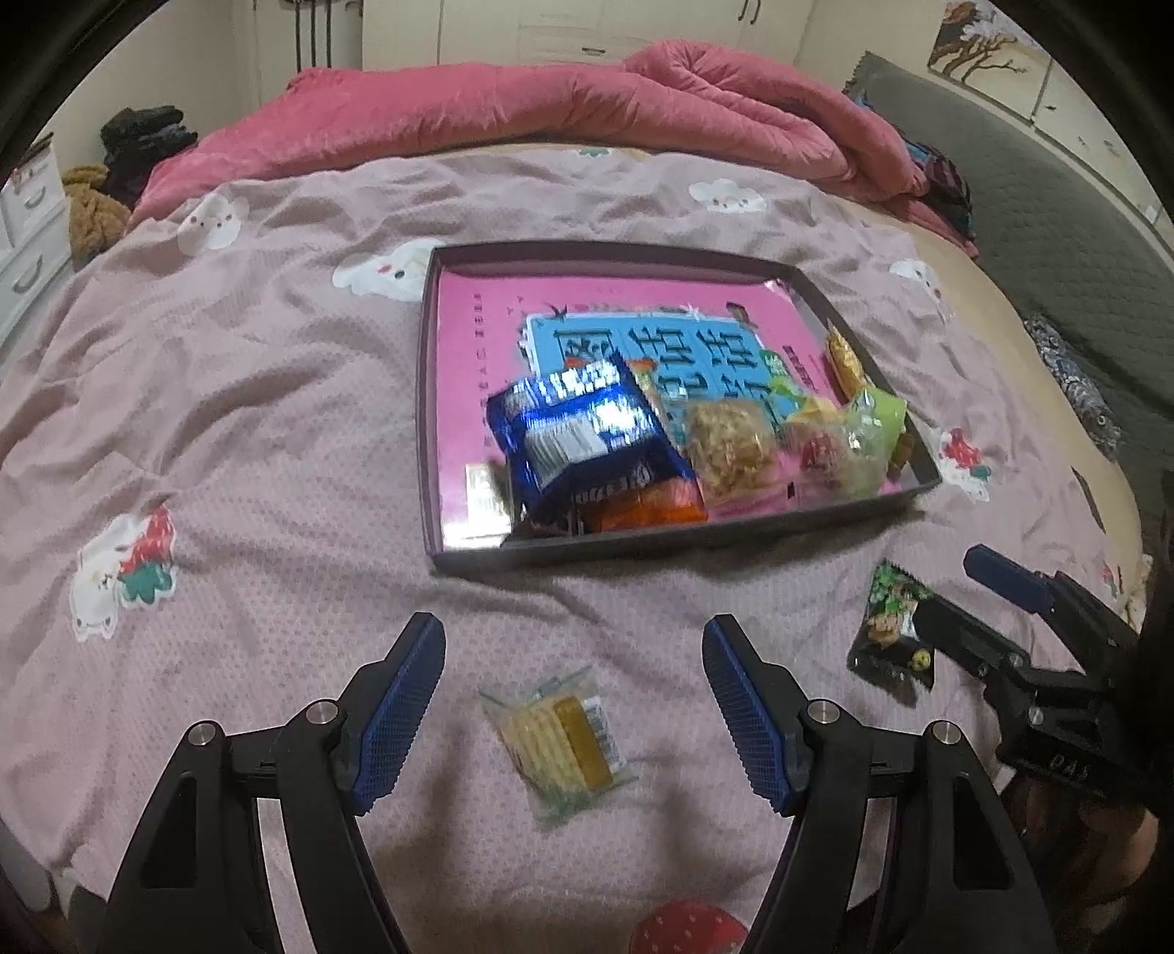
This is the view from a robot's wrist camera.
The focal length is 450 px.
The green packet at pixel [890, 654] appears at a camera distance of 177 millimeters.
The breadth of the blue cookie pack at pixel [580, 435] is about 65 millimeters.
